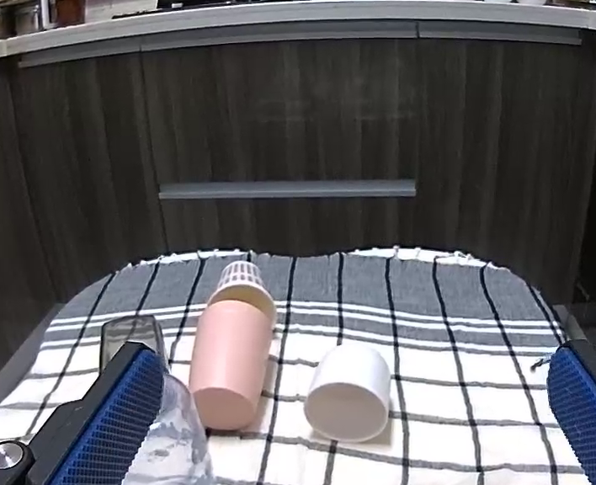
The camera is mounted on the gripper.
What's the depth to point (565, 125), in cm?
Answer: about 100.3 centimeters
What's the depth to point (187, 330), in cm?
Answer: about 57.6 centimeters
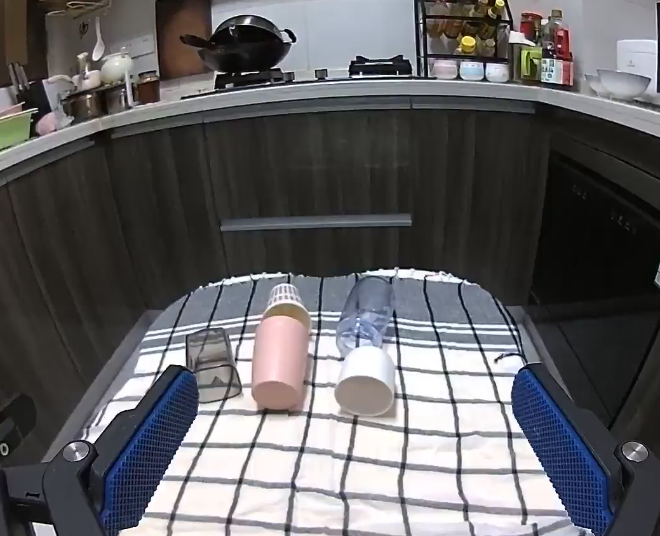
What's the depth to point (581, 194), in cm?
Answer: about 79.0 centimeters
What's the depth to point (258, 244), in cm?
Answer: about 121.6 centimeters
